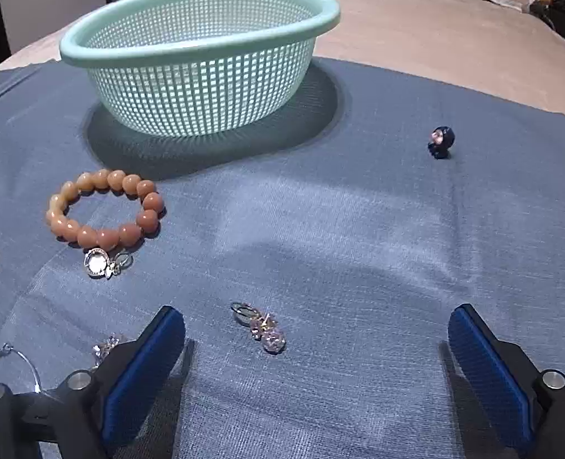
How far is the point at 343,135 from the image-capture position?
216 millimetres

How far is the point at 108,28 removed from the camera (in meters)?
0.23

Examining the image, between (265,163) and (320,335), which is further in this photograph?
(265,163)

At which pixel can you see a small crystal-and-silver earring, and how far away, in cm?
(261, 327), 12.9 cm

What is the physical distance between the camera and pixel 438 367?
113 millimetres

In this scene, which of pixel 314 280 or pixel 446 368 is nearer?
pixel 446 368

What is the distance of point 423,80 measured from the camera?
0.903 ft

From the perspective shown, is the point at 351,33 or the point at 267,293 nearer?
the point at 267,293

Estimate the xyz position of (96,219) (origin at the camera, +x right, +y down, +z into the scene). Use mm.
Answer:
(-104, -5, 171)

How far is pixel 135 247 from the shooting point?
0.517ft

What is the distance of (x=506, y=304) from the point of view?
128mm

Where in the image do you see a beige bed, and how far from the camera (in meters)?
(453, 29), 0.437 meters

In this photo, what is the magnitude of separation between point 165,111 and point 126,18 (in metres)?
0.15

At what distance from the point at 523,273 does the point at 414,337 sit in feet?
0.23

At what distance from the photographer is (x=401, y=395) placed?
4.25 inches

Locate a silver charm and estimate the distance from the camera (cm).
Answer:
(96,264), 14.8 cm

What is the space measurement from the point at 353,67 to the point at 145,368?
0.984 feet

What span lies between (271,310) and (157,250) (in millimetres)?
63

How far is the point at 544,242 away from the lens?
149mm

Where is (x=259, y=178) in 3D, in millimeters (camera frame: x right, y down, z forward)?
(-13, -28, 187)
